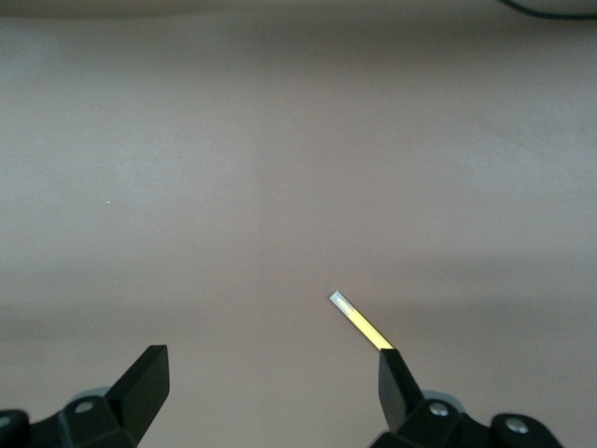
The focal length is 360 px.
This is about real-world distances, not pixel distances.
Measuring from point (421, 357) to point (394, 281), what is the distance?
0.118m

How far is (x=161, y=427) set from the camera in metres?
0.534

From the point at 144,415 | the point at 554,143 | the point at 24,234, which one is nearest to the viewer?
the point at 144,415

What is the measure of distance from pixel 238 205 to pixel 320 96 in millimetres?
188

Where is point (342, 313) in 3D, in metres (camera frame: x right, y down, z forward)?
(0.060, 0.124, 0.511)

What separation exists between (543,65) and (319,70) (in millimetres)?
299

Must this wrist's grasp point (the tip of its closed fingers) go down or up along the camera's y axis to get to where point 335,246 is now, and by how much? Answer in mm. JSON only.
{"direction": "up", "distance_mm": 30}

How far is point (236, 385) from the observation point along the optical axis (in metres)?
0.525

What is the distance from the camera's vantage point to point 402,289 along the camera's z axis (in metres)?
0.506

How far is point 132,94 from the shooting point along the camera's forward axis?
1.647 feet

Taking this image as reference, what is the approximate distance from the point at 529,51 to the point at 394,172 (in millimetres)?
239

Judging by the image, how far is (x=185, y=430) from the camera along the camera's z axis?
53.3 centimetres

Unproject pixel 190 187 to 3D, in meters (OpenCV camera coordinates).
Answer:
(-0.155, -0.054, 0.508)

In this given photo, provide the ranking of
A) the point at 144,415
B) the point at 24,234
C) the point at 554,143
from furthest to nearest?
the point at 24,234 > the point at 554,143 > the point at 144,415

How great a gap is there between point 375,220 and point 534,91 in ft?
0.901

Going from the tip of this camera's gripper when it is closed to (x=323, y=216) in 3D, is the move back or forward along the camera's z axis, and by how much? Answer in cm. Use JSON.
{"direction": "forward", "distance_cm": 34.0}

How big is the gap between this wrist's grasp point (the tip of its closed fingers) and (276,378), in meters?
0.394

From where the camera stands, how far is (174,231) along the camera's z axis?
51.3cm

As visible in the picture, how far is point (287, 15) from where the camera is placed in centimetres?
48.6

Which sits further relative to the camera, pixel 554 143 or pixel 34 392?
pixel 34 392

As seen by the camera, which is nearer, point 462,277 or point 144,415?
point 144,415

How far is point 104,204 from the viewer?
515 mm

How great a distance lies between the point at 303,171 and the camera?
500 mm

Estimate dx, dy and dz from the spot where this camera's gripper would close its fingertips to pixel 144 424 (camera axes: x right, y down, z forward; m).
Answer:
(-0.045, 0.011, -0.037)

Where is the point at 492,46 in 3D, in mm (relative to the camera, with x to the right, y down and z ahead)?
(256, -240, 478)

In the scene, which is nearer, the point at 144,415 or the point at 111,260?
the point at 144,415

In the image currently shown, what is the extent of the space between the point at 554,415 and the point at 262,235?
1.598 feet
